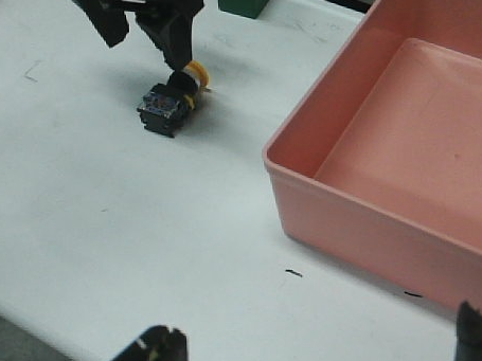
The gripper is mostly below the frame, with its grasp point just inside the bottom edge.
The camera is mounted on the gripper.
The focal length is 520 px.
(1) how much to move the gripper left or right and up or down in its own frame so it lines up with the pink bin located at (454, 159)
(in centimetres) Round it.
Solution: It's 13 cm to the right and 5 cm down.
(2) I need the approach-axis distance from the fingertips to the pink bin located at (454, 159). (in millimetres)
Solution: Around 386 mm to go.
